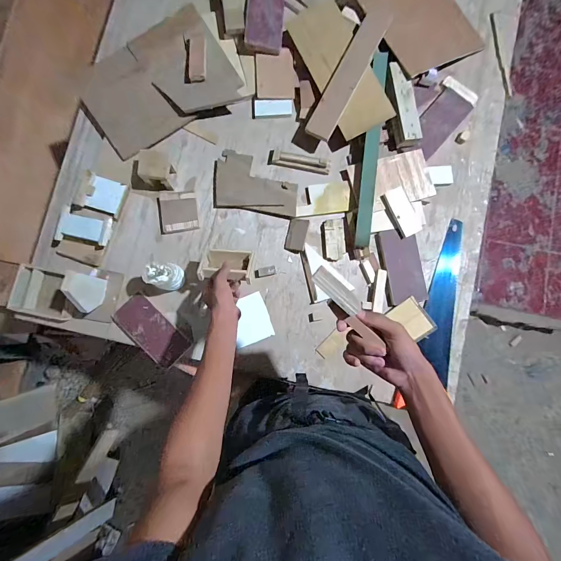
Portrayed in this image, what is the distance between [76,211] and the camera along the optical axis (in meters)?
0.748

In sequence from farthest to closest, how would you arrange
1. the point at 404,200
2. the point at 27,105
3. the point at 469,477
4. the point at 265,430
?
the point at 27,105 > the point at 404,200 > the point at 265,430 > the point at 469,477

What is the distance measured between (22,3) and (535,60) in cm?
224.1

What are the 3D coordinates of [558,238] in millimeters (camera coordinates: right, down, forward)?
(1306, -199, 1377)

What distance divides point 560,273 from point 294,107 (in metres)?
1.420

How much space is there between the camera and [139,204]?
76.1cm

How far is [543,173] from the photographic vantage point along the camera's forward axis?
1.417 metres

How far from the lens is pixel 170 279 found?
2.188 feet

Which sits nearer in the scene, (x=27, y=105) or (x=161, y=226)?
(x=161, y=226)

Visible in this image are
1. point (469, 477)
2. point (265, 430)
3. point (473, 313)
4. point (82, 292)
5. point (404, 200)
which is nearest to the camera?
point (469, 477)

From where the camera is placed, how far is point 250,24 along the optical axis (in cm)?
77.3

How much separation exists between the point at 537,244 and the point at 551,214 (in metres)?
0.172

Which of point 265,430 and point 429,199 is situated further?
point 429,199

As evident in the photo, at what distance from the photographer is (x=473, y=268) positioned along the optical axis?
76.5cm

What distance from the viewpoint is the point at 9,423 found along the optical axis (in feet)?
4.352

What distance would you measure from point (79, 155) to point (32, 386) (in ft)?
4.067

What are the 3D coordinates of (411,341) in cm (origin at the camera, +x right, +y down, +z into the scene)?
(18.2, 8.6, 40.8)

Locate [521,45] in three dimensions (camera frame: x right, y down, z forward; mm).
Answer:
(1193, -1164, 1449)

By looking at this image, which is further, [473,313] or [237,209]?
[473,313]

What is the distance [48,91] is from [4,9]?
242mm

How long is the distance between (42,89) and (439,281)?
5.208 feet

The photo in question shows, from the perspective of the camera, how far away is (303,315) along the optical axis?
750mm

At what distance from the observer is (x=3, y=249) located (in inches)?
43.12
